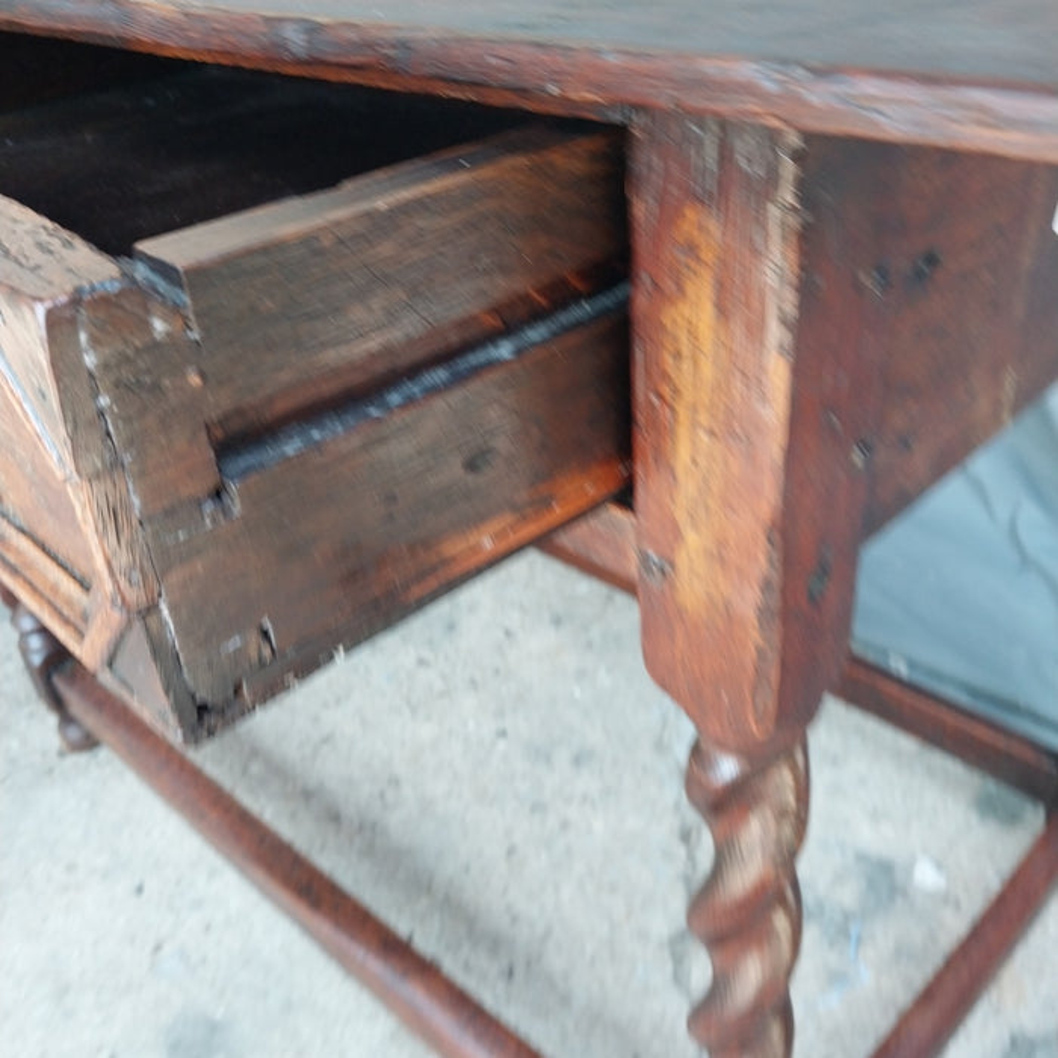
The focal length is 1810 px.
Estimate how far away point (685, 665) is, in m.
0.83
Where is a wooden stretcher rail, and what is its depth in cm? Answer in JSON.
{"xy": [952, 730], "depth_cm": 132.1}
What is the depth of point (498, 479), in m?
0.78
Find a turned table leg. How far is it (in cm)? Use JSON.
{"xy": [742, 520], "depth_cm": 76.0}
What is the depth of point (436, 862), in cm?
132.3
